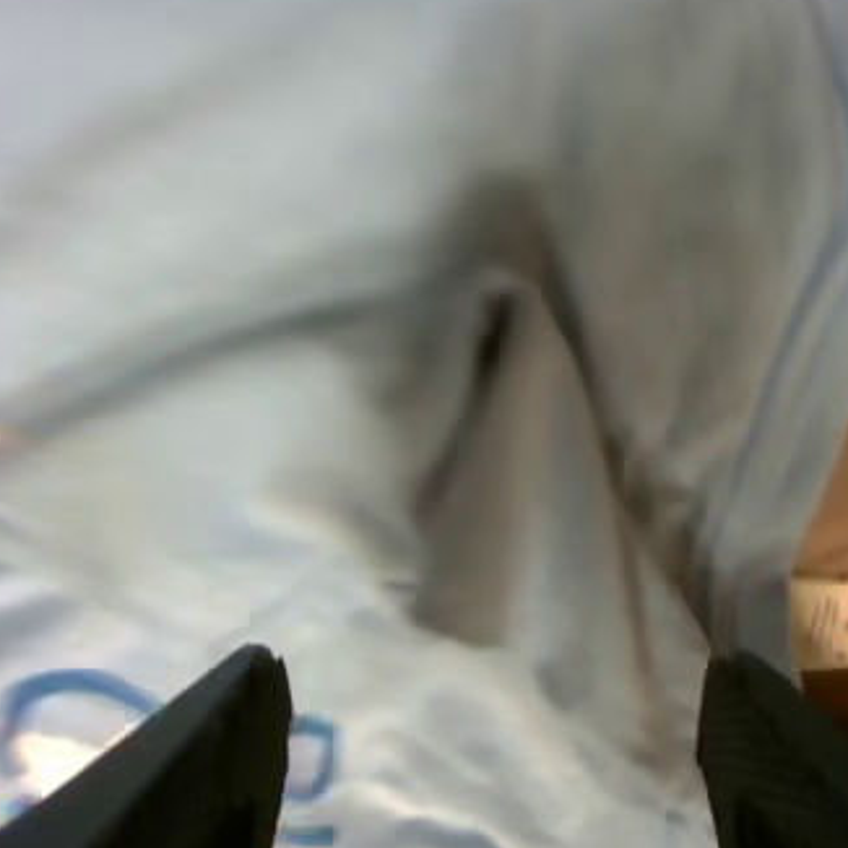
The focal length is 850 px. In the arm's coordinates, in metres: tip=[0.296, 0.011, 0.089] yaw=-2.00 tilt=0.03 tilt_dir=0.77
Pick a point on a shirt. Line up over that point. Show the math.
Shirt: pixel (500, 414)
Spot straight below the gripper: (507, 366)
Error right in the picture ≈ -0.001 m
Error up in the picture ≈ -0.012 m
Picture right, in the arm's axes = (cos(yaw), sin(yaw)) = (cos(-2.00), sin(-2.00)) = (-0.416, -0.909)
Picture up, in the arm's axes = (-sin(yaw), cos(yaw)) = (0.909, -0.416)
Move = error right × picture right + error up × picture up = -0.001 × (-0.416, -0.909) + (-0.012) × (0.909, -0.416) = (-0.010, 0.006) m
Target = tip + move = (0.296, 0.011) + (-0.010, 0.006) = (0.286, 0.017) m
Distance to move = √((-0.010)² + 0.006²) = 0.012 m
Lined up already (within 0.02 m)? 0.012 < 0.02, so yes
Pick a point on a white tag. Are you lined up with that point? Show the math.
White tag: pixel (841, 622)
Spot straight below the gripper: (507, 366)
Error right in the picture ≈ 0.082 m
Error up in the picture ≈ -0.067 m
Picture right, in the arm's axes = (cos(yaw), sin(yaw)) = (cos(-2.00), sin(-2.00)) = (-0.416, -0.909)
Picture up, in the arm's axes = (-sin(yaw), cos(yaw)) = (0.909, -0.416)
Move = error right × picture right + error up × picture up = 0.082 × (-0.416, -0.909) + (-0.067) × (0.909, -0.416) = (-0.095, -0.047) m
Target = tip + move = (0.296, 0.011) + (-0.095, -0.047) = (0.201, -0.036) m
Distance to move = √((-0.095)² + (-0.047)²) = 0.106 m
Lined up (within 0.02 m)? 0.106 ≥ 0.02, so no
